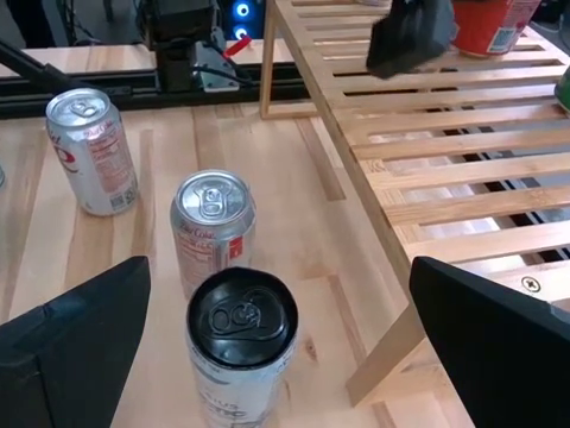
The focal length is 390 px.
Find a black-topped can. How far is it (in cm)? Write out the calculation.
Position in the image: (241, 307)
Endpoints: (189, 347), (295, 347)
Size in the image = 295 - 189 = 106 px
True size ~ 4.9 cm
Distance = focal length * true size / size in the image = 390 * 4.9 / 106 = 18.0 cm
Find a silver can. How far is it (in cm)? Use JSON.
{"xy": [86, 130], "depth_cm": 33.4}
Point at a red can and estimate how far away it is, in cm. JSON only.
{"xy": [492, 21], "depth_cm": 31.9}
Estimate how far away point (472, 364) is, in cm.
8.3
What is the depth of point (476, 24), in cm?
32.5
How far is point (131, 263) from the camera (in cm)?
10.0
